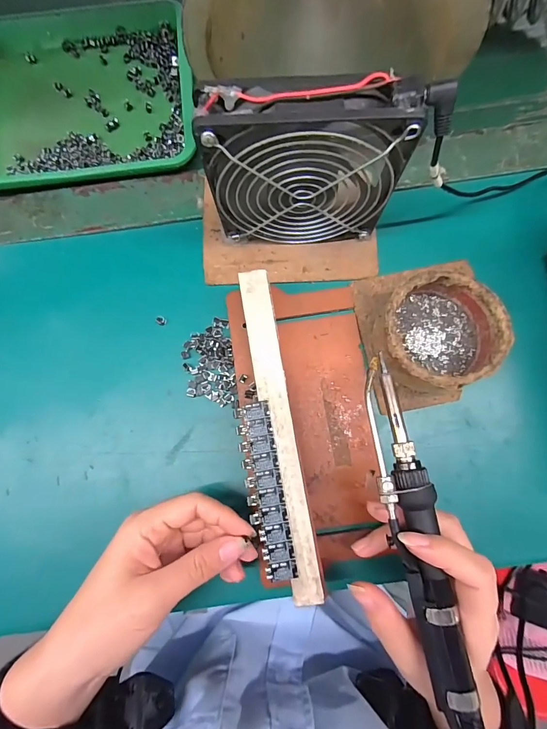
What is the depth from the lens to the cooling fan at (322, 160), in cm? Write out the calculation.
Edges: (193, 129), (424, 129)
Actual size across the view: about 15.4 cm
Size in pixels = 424 - 193 = 231 px
Focal length: about 340 px
Depth = focal length * actual size / size in pixels = 340 * 15.4 / 231 = 22.7 cm
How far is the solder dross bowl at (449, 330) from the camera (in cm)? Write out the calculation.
Edges: (385, 330), (513, 330)
Actual size across the view: about 9.3 cm
Size in pixels = 513 - 385 = 128 px
Depth = focal length * actual size / size in pixels = 340 * 9.3 / 128 = 24.7 cm
